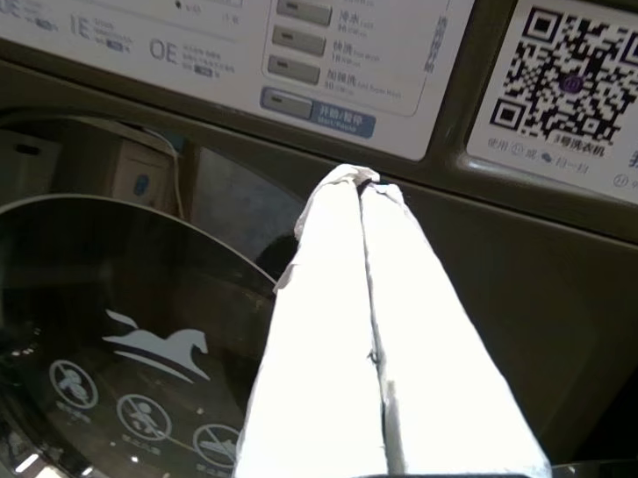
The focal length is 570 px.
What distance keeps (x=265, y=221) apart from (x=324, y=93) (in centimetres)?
9.1

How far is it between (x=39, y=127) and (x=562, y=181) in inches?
11.81

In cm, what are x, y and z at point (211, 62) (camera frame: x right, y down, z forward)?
(-5.5, -9.1, 28.8)

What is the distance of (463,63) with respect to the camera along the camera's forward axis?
10.38 inches

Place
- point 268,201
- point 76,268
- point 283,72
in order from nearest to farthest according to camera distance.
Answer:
point 283,72 < point 268,201 < point 76,268

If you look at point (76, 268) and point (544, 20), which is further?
point (76, 268)

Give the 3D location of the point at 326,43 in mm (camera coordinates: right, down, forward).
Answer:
(4, -95, 272)

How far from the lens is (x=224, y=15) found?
274 millimetres

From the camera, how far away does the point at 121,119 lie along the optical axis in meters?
0.320

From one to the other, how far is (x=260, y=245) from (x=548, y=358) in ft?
0.627

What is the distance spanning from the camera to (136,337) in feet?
1.426

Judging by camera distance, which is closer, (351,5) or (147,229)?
(351,5)

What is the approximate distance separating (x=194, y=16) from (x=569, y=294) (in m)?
0.252

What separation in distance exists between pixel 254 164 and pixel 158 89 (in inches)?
2.57

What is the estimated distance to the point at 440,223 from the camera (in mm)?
314

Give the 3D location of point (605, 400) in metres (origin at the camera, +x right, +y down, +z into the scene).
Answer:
(0.186, 0.105, 0.369)

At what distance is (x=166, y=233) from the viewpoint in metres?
0.369

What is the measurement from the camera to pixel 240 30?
0.277 m

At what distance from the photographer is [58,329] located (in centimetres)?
45.3

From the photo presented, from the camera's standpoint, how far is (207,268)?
0.379 m

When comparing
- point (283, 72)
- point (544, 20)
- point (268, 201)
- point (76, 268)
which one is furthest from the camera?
point (76, 268)

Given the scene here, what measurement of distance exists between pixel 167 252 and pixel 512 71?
24.1 cm

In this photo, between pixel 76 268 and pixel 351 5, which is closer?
pixel 351 5
